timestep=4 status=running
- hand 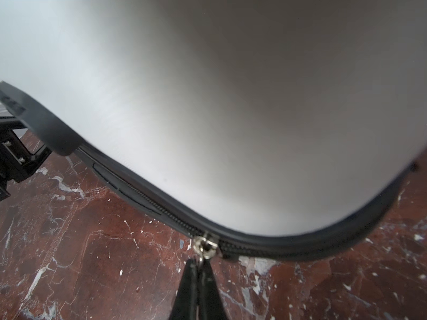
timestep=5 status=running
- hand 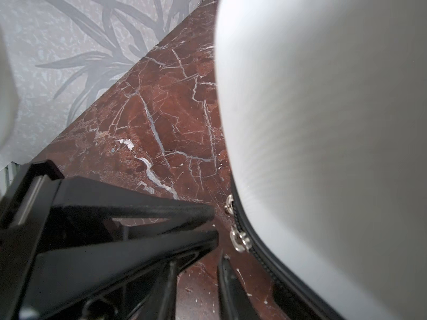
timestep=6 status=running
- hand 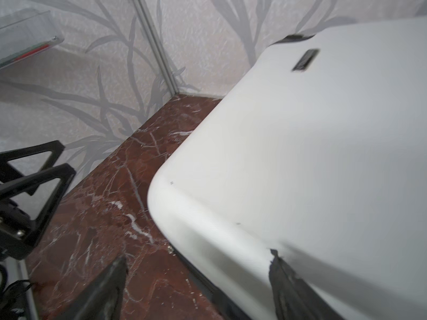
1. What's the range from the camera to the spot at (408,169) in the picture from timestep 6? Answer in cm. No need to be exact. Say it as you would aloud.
twelve centimetres
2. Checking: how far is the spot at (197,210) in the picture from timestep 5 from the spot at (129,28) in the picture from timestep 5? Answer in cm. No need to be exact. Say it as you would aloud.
fifty-eight centimetres
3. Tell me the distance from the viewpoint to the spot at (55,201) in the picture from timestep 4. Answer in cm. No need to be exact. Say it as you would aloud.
twenty-eight centimetres
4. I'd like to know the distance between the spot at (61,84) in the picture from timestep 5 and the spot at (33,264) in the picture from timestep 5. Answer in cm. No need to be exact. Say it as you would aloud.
fifty-three centimetres
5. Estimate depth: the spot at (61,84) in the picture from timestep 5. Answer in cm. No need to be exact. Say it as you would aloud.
forty-three centimetres
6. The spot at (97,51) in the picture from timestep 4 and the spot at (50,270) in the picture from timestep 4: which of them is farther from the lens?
the spot at (50,270) in the picture from timestep 4
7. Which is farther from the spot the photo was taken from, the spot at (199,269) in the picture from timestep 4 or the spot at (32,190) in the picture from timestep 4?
the spot at (32,190) in the picture from timestep 4
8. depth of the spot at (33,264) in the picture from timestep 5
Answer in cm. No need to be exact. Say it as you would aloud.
six centimetres
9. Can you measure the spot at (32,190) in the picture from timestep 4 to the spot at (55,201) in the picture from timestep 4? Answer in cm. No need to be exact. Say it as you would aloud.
nine centimetres
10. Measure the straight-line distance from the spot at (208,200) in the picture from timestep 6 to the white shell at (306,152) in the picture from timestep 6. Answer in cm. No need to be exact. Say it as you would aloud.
eight centimetres
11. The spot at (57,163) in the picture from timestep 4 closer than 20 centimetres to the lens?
nope
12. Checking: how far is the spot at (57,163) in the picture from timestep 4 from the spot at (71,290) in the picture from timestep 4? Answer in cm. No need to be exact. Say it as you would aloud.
twenty-five centimetres
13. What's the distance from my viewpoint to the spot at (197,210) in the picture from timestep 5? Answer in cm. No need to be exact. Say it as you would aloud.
eleven centimetres
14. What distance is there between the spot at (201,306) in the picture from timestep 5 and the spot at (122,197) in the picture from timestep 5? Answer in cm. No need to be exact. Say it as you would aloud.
fifteen centimetres
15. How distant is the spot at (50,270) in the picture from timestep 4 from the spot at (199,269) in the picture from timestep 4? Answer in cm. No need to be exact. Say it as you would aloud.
twenty-eight centimetres
